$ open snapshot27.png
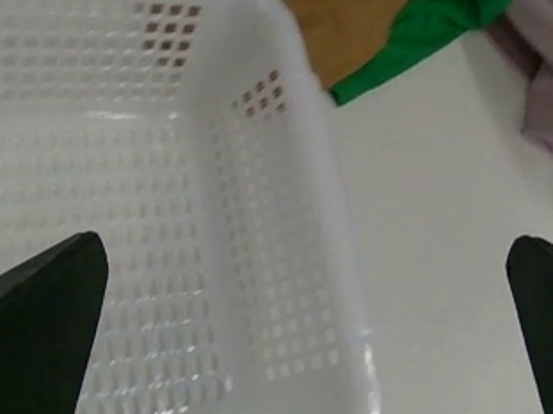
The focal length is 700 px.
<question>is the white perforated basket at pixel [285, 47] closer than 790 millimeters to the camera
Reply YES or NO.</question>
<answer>YES</answer>
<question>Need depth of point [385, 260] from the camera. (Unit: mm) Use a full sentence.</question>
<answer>In camera coordinates, point [385, 260] has a depth of 481 millimeters.</answer>
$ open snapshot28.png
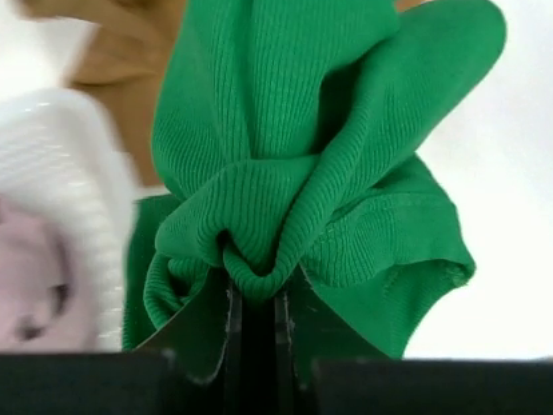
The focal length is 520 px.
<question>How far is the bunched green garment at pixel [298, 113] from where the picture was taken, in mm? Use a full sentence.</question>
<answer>The estimated depth of the bunched green garment at pixel [298, 113] from the camera is 124 millimeters.</answer>
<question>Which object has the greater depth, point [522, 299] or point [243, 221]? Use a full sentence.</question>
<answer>Comparing how far point [522, 299] and point [243, 221] are from the camera, the farther is point [522, 299].</answer>
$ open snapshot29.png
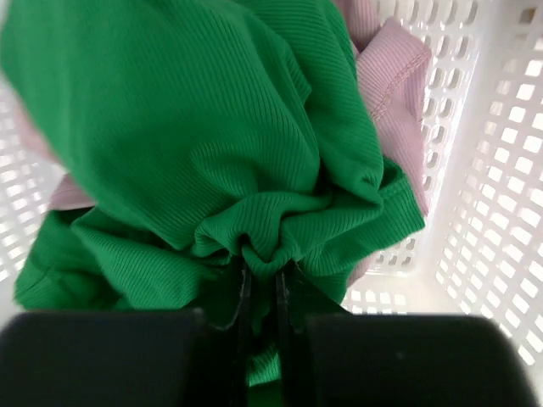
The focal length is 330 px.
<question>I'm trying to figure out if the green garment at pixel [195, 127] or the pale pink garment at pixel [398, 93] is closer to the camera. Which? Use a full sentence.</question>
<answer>Between the pale pink garment at pixel [398, 93] and the green garment at pixel [195, 127], the nearer to the camera turns out to be the green garment.</answer>
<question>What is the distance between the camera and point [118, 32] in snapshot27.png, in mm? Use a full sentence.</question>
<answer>Point [118, 32] in snapshot27.png is at a depth of 380 millimeters.</answer>
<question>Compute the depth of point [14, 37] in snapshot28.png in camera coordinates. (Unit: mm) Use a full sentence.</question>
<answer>From the lens, point [14, 37] in snapshot28.png is about 484 millimeters away.</answer>
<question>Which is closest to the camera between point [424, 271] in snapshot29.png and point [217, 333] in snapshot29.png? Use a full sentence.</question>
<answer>Between point [424, 271] in snapshot29.png and point [217, 333] in snapshot29.png, the lens is nearest to point [217, 333] in snapshot29.png.</answer>
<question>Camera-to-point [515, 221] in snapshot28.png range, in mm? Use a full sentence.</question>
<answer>The range from the camera to point [515, 221] in snapshot28.png is 461 millimeters.</answer>
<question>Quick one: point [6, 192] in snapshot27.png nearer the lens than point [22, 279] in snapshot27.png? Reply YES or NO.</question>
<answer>NO</answer>
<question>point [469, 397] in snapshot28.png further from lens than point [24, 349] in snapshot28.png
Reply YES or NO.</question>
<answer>NO</answer>
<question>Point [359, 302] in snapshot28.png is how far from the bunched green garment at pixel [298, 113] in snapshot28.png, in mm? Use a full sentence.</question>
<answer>Going straight from the bunched green garment at pixel [298, 113] in snapshot28.png to point [359, 302] in snapshot28.png covers 65 millimeters.</answer>
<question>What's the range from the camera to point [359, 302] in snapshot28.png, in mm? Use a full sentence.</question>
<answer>From the lens, point [359, 302] in snapshot28.png is about 159 millimeters away.</answer>
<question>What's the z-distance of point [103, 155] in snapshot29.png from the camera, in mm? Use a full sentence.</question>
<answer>Point [103, 155] in snapshot29.png appears at a camera distance of 110 millimeters.</answer>
